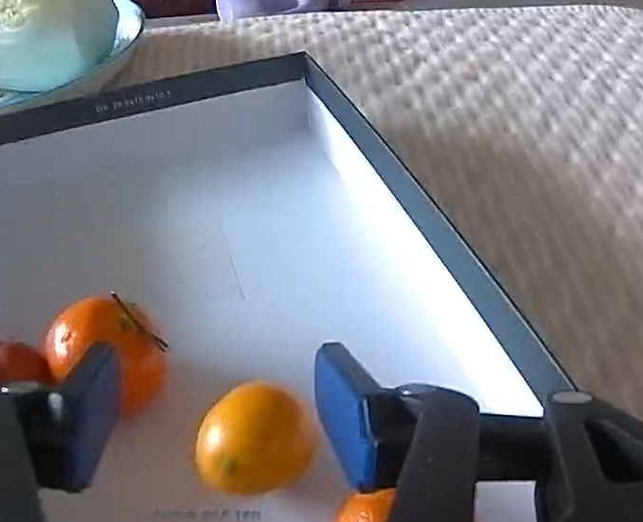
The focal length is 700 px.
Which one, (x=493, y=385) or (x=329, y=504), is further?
(x=493, y=385)

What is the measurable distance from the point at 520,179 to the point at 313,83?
0.365ft

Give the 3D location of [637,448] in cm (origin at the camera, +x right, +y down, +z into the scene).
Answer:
(4.0, 2.4, 8.0)

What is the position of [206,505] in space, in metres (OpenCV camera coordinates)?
(-0.032, 0.074, 0.200)

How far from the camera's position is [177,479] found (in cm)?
20.6

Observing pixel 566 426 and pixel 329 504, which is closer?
pixel 566 426

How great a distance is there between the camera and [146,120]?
334mm

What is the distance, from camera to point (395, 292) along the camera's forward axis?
0.271 meters

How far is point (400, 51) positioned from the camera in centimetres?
44.3

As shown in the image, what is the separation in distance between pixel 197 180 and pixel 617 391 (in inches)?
8.27

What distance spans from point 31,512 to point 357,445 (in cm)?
5.3

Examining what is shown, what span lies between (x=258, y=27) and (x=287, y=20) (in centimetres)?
2.4

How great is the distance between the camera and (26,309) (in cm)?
26.3

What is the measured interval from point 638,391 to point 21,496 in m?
0.220

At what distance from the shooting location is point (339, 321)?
26.1cm

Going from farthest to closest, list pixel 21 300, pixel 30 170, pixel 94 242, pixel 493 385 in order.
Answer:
pixel 30 170, pixel 94 242, pixel 21 300, pixel 493 385

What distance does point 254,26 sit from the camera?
0.485 metres

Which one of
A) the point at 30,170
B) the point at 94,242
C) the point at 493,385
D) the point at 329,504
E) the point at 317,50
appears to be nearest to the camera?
the point at 329,504

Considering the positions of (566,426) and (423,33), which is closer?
(566,426)

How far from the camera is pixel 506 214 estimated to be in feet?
1.022

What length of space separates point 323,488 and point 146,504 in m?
0.053

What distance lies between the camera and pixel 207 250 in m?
0.293

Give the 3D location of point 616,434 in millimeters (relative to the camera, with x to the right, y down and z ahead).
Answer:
(39, 23, 84)
